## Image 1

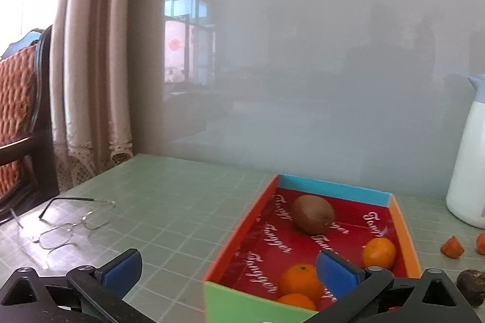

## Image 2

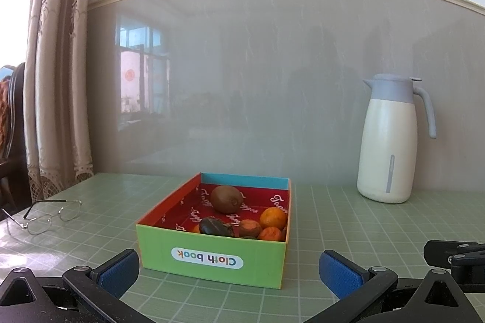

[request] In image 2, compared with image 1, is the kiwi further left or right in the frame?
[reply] Left.
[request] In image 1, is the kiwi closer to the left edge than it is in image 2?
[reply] No.
